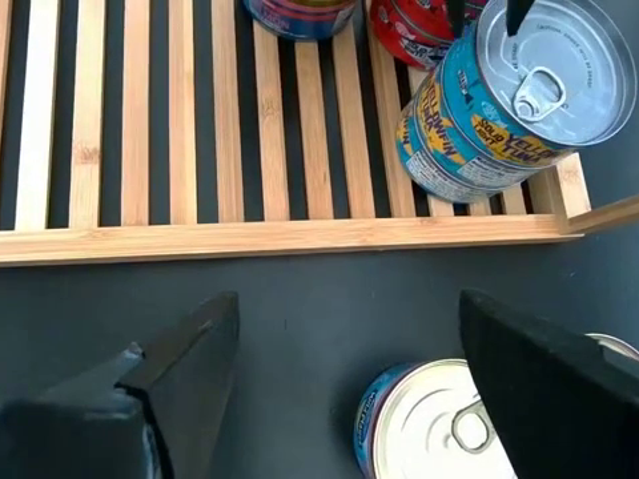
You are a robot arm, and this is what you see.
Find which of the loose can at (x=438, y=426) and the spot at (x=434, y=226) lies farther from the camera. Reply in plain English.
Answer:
My answer is the spot at (x=434, y=226).
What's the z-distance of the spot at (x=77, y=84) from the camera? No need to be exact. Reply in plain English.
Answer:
Roughly 249 mm from the viewpoint.
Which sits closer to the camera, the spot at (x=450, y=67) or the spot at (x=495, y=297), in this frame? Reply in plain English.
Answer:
The spot at (x=450, y=67) sits closer.
